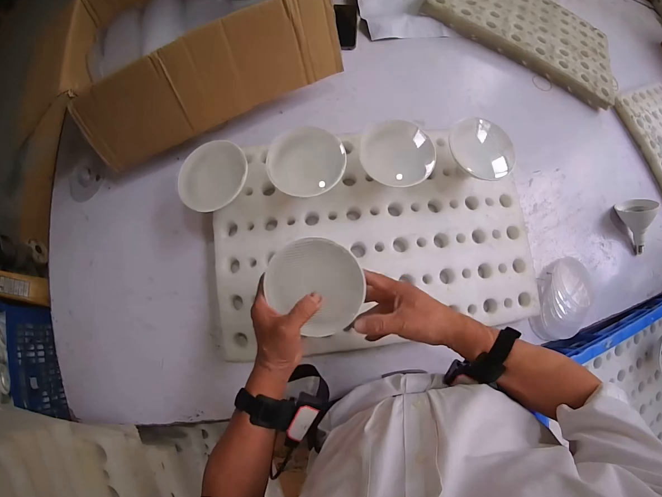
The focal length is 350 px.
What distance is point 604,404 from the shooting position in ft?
0.75

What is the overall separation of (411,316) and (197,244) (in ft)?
1.38

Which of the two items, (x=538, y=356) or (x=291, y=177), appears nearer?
(x=538, y=356)

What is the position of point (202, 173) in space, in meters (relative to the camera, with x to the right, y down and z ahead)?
(-0.202, -0.116, 0.499)

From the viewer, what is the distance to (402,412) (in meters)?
0.31

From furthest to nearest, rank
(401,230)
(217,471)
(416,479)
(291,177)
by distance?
(401,230), (291,177), (217,471), (416,479)

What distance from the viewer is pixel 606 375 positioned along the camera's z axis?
492 mm

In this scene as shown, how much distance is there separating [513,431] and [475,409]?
0.180 feet

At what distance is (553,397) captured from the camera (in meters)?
0.29

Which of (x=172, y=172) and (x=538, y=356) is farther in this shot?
(x=172, y=172)

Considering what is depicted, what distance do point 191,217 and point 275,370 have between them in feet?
1.22

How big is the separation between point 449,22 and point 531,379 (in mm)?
792

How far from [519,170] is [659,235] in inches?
18.40

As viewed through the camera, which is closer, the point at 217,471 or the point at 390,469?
the point at 390,469

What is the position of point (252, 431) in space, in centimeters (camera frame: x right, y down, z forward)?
(-9.4, 20.2, 34.0)

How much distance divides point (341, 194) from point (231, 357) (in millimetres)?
329

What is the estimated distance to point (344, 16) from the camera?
682 mm

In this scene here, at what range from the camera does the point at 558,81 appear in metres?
0.66

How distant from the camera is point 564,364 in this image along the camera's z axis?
0.30m

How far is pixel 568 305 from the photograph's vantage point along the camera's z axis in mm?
557

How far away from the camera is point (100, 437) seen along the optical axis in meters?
0.36

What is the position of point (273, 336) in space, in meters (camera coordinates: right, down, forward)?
(-0.064, 0.094, 0.364)

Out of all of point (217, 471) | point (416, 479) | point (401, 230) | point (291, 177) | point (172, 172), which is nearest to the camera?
point (416, 479)
